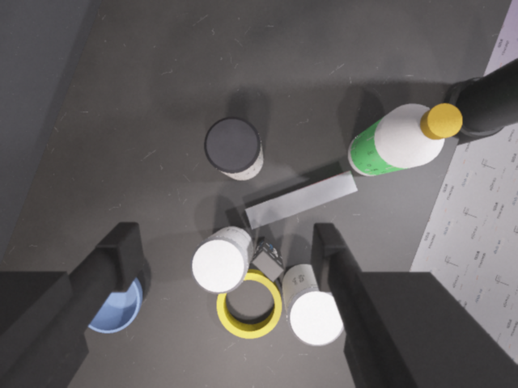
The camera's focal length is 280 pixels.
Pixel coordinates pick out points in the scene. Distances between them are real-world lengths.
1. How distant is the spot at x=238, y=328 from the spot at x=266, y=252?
approximately 164 millimeters
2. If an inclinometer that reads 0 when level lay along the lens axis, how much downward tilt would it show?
approximately 88°
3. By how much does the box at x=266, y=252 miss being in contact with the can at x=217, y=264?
approximately 5 millimeters
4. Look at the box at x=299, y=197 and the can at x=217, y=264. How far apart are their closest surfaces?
approximately 14 millimeters
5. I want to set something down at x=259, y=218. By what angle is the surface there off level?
approximately 0°
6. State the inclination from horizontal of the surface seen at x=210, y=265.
approximately 0°
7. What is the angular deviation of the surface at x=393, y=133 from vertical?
approximately 29°
